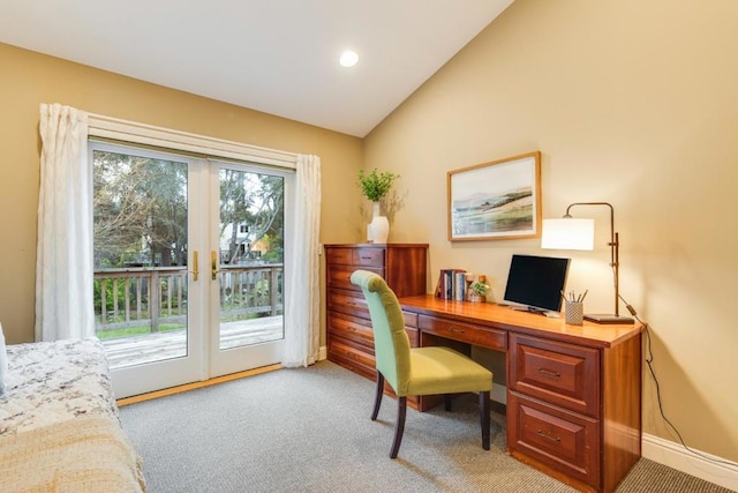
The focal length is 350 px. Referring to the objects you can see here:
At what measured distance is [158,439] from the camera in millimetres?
2166

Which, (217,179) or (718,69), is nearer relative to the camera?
(718,69)

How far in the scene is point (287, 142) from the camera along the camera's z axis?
3.43m

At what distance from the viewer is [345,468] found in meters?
1.89

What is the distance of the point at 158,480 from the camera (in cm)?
179

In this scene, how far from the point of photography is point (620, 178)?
208 centimetres

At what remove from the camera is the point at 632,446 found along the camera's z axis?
1.91m

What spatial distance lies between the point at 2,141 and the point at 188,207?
1.14 meters

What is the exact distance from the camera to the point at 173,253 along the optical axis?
2.94m

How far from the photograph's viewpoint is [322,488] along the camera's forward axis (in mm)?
1727

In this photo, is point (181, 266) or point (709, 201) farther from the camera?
point (181, 266)

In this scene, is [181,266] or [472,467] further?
[181,266]

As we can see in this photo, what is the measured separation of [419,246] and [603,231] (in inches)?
55.6

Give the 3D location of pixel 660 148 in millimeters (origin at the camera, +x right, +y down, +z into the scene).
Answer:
(1613, -543, 1939)

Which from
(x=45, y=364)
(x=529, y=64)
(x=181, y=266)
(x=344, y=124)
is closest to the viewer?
(x=45, y=364)

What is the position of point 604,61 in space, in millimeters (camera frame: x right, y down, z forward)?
(1439, -1126, 2137)

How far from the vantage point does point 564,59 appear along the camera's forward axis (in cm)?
232

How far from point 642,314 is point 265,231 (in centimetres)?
300

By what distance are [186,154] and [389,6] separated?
1.93m

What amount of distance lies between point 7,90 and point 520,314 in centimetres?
356

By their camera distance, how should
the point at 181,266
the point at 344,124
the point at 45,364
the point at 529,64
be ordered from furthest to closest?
1. the point at 344,124
2. the point at 181,266
3. the point at 529,64
4. the point at 45,364

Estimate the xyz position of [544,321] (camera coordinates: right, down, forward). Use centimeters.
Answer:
(102, 44, 203)

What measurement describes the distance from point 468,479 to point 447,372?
527 mm
